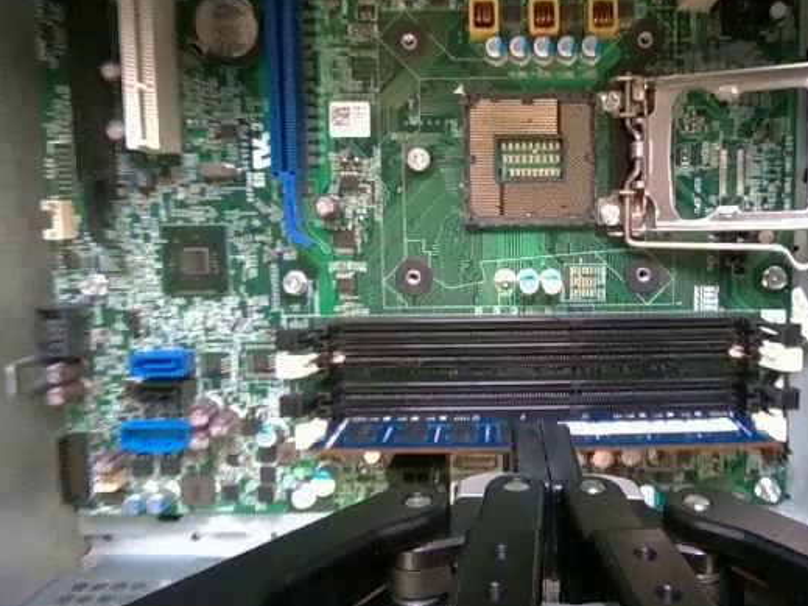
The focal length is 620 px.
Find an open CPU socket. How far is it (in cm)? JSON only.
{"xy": [530, 159], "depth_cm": 19.8}
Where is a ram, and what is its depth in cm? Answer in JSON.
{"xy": [668, 429], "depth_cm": 19.0}
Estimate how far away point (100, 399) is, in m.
0.207
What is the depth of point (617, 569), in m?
0.087
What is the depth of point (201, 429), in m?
0.205
